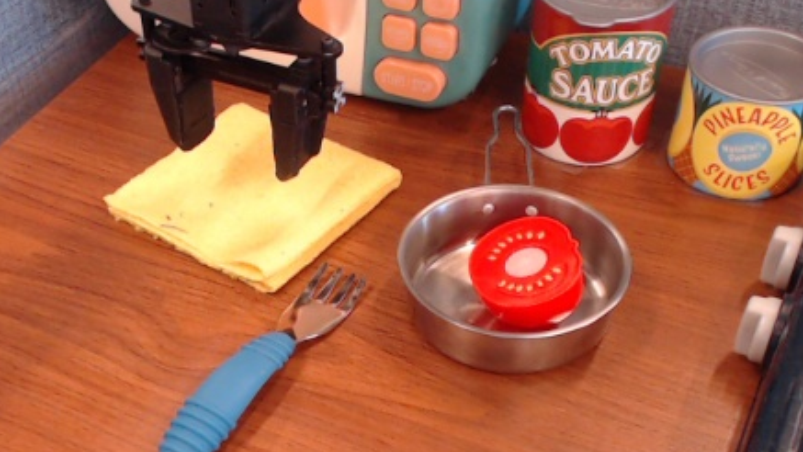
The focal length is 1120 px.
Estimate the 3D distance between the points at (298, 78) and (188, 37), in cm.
6.6
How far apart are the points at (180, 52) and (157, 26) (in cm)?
1.5
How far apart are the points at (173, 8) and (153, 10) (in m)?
0.009
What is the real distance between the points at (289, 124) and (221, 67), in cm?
4.2
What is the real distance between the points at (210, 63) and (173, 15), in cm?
2.5
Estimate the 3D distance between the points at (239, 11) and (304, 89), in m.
0.04
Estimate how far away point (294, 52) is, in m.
0.46
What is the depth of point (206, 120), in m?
0.53
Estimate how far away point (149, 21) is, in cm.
49.4
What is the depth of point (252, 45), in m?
0.46
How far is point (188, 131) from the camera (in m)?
0.52
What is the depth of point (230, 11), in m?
0.46
